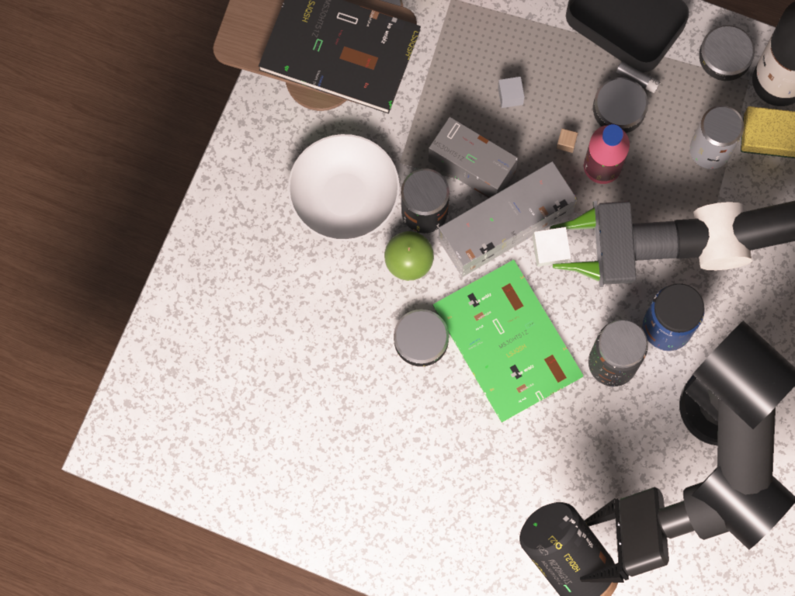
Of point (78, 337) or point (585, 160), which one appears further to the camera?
point (78, 337)

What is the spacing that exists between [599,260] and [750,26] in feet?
1.672

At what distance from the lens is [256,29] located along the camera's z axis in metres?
2.718

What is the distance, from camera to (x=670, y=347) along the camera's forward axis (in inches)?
108.14

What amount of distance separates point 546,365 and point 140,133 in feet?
3.959

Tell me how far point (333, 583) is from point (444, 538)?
2.387 ft

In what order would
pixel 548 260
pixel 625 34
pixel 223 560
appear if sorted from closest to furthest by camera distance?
pixel 548 260
pixel 625 34
pixel 223 560

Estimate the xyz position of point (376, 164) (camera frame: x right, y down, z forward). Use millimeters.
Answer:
(-34, -211, 2837)

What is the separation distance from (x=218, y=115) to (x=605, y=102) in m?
1.041

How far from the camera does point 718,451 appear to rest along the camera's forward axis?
230.7cm

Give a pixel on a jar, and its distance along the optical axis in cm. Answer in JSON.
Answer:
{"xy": [673, 317], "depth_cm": 265.4}

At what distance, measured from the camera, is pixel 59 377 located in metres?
3.495

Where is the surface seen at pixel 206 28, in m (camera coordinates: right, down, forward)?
(-0.388, -0.550, 3.661)

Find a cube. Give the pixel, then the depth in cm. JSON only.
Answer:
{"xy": [551, 247], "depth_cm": 268.1}

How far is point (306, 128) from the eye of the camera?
2.872 meters

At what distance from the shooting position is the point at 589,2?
2.913 meters

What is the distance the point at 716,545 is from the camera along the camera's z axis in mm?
2710

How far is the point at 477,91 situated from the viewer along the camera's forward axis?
288.3 cm

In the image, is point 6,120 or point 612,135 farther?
point 6,120
